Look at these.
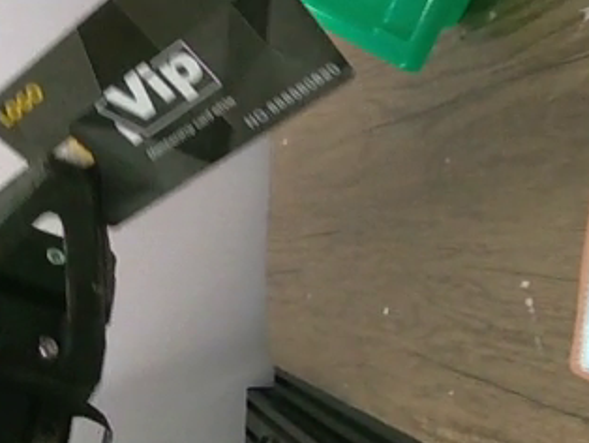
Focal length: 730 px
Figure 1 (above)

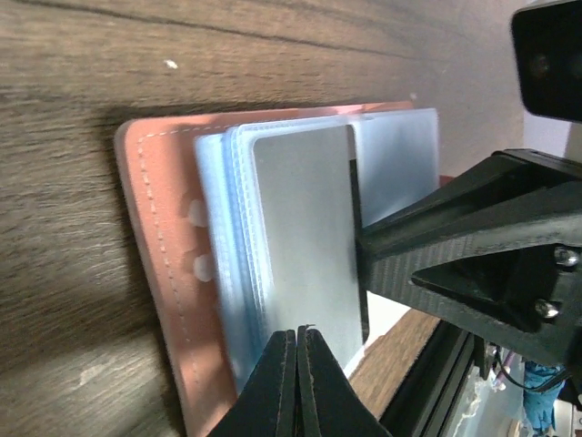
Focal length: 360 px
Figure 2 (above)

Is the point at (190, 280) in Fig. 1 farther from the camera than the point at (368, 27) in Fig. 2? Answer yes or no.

yes

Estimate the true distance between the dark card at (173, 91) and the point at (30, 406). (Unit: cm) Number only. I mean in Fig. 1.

12.0

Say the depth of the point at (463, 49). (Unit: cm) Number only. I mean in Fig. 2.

27.2

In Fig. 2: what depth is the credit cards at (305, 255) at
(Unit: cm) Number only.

10.8

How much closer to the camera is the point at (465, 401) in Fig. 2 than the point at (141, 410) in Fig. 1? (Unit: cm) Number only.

43.0

